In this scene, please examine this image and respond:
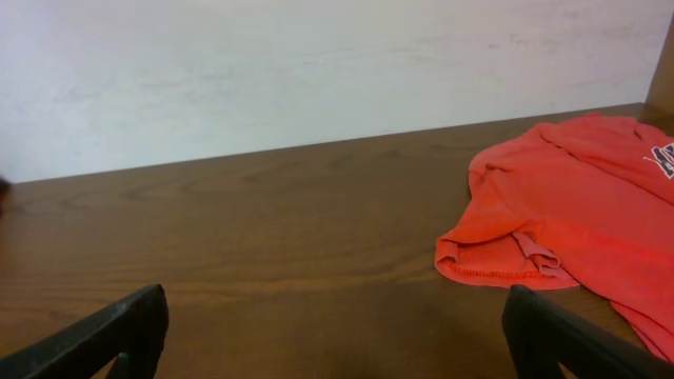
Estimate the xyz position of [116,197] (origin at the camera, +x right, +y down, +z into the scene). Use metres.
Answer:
(-0.352, 0.015, 0.549)

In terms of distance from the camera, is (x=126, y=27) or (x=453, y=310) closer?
(x=453, y=310)

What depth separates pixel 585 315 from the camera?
265 millimetres

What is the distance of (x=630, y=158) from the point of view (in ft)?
1.335

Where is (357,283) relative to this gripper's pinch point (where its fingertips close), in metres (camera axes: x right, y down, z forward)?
(0.023, 0.057, 0.231)

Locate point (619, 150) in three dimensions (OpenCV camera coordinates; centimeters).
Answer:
(36.0, -4.8, 42.6)

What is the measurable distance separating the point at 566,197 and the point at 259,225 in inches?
14.03

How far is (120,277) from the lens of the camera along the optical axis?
0.380 m

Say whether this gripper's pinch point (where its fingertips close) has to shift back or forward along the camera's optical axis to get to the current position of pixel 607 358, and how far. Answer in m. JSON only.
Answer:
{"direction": "back", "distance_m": 0.034}

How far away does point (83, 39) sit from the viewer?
1.741 feet

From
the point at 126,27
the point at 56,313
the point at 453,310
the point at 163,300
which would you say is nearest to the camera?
the point at 163,300

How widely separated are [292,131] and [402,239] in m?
0.323

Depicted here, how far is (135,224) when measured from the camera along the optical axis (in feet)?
1.540

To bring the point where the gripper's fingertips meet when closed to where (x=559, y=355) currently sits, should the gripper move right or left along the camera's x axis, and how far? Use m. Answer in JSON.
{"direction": "right", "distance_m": 0.049}

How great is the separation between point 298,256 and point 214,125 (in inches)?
13.52

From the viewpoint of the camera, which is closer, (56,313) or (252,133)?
(56,313)

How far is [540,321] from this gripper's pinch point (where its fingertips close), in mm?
51

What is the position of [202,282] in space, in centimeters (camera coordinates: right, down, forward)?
(-13.7, 9.9, 35.6)

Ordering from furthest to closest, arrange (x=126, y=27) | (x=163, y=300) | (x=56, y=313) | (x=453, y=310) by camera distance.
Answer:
(x=126, y=27) → (x=56, y=313) → (x=453, y=310) → (x=163, y=300)

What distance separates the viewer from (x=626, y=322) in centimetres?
25.5

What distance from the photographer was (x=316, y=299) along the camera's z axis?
316mm

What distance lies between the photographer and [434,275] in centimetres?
32.2

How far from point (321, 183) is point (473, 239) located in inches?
9.25

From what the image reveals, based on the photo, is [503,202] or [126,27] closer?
[503,202]

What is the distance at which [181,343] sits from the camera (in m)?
0.294

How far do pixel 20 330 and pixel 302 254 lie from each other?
11.16 inches

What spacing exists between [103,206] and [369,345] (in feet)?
1.553
